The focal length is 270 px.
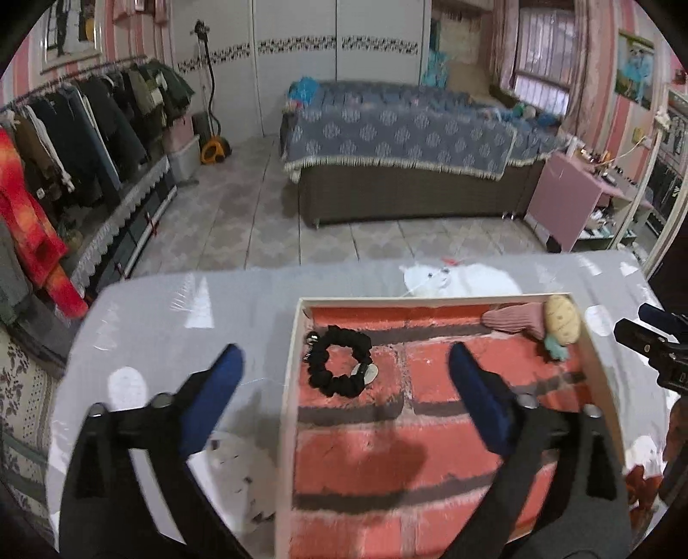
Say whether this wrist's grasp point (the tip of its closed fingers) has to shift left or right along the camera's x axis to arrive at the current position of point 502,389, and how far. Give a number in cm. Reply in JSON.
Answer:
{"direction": "right", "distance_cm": 5.8}

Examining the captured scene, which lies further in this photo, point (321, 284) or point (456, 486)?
point (321, 284)

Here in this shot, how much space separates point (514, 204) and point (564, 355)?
1833mm

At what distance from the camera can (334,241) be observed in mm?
1542

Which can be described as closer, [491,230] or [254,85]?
[491,230]

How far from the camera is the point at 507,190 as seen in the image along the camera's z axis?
5.002 ft

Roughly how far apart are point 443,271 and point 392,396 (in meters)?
0.17

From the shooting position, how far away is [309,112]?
1.09m

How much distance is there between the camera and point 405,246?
1.51 metres

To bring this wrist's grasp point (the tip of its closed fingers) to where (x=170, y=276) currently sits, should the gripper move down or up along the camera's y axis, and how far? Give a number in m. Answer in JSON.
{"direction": "up", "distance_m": 0.031}

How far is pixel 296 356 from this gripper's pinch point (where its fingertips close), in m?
0.11

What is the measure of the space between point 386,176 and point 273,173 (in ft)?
4.08

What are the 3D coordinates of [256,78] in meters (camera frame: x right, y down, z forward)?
(-1.000, -2.259, 2.344)

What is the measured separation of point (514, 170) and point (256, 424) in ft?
6.19

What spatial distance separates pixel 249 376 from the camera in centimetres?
22.4

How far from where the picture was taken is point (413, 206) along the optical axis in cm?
156.4

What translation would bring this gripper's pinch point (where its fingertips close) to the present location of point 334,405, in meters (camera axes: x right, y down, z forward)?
(-0.008, 0.079, 0.080)

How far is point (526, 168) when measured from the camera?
4.556ft

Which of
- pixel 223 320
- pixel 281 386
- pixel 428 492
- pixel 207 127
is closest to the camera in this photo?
pixel 428 492

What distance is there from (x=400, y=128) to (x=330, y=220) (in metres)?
0.72

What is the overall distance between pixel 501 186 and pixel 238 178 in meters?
2.14

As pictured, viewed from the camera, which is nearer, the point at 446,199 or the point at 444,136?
the point at 444,136

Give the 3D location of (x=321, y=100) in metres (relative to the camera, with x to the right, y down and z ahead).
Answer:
(-0.192, -1.516, 1.967)

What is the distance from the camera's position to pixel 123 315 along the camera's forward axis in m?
0.26

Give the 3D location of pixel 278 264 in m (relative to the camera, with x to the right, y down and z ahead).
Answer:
(-0.350, -0.050, 1.405)

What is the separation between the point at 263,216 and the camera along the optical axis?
1.73m

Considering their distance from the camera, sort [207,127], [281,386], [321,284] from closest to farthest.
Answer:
[281,386], [321,284], [207,127]
